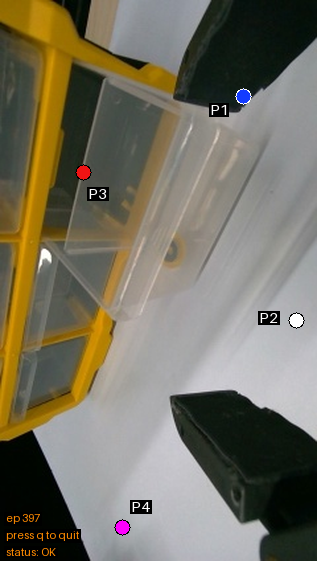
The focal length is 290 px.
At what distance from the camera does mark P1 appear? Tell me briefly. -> Roughly 86 millimetres from the viewpoint.
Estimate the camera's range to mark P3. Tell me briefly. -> 183 millimetres, roughly.
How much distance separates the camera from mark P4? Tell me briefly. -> Its depth is about 386 millimetres.
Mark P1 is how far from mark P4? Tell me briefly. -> Looks like 497 millimetres.
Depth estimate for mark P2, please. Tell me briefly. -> About 195 millimetres.
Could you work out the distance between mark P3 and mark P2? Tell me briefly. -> Best guess: 172 millimetres.
